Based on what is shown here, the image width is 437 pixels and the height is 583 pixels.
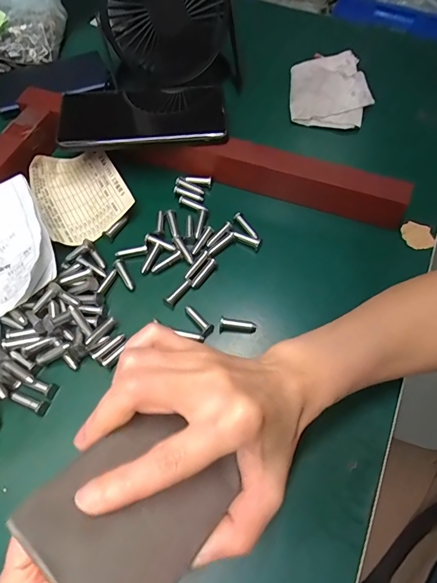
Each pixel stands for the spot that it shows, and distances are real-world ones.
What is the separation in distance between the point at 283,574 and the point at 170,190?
0.324 metres

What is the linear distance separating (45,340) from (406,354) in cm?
26.8

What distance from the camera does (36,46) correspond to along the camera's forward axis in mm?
457

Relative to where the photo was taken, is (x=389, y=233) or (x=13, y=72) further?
(x=13, y=72)

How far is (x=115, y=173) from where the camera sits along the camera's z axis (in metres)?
0.379

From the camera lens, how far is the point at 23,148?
376 mm

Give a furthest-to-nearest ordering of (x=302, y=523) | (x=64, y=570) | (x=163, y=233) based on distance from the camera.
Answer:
(x=163, y=233)
(x=302, y=523)
(x=64, y=570)

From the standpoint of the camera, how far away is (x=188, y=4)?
0.378 metres

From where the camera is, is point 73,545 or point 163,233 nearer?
point 73,545

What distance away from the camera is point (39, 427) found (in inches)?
11.45

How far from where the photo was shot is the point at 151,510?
17.5cm

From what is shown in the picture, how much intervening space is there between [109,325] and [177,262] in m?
0.082

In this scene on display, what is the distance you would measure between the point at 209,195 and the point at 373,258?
177mm

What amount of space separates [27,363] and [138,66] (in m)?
0.325

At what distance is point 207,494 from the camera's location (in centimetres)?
18.9

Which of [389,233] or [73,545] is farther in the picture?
[389,233]

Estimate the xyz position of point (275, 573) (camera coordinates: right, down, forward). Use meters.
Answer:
(0.036, 0.179, 0.242)

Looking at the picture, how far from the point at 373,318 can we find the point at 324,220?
0.144 m

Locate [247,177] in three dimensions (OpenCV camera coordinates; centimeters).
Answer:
(2.8, -11.0, 37.0)

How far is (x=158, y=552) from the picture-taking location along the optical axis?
0.168 meters

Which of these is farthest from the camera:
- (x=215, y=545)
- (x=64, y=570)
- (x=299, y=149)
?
(x=299, y=149)

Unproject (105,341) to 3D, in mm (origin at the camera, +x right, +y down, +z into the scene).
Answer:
(-91, 40, 311)

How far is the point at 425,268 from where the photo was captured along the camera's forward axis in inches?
14.28
